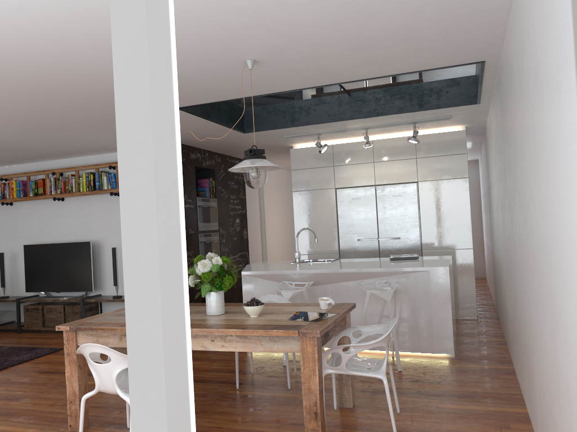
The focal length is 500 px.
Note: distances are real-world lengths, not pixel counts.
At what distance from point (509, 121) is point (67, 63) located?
301 cm

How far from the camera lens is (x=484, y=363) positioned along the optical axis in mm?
4483

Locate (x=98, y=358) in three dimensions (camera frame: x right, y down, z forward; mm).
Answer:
(-1230, 923, 3242)

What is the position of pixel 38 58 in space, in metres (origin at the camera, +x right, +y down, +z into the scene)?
(-1.61, -1.02, 3.23)

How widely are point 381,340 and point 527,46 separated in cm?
183

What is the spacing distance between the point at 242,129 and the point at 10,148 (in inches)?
116

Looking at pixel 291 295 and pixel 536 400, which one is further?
pixel 291 295

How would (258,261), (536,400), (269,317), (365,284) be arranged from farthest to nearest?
1. (258,261)
2. (365,284)
3. (269,317)
4. (536,400)

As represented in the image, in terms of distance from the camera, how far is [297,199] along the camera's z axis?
718cm

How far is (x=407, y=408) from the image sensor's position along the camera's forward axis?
3.52 meters

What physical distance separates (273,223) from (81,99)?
5.68 meters

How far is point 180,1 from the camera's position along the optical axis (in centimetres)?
254

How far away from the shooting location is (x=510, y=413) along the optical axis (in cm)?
334

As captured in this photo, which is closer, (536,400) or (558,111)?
(558,111)

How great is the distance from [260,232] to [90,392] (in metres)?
6.24

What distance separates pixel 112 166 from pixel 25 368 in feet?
9.34

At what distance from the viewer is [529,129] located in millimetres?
2408

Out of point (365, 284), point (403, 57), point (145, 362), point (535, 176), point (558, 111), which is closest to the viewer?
point (145, 362)

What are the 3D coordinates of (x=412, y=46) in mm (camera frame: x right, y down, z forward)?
(843, -1152, 3390)

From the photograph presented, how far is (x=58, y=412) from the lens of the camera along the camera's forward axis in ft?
12.6

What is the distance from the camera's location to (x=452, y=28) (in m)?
3.11

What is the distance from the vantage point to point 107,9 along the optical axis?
258 centimetres

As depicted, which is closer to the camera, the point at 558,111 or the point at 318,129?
the point at 558,111
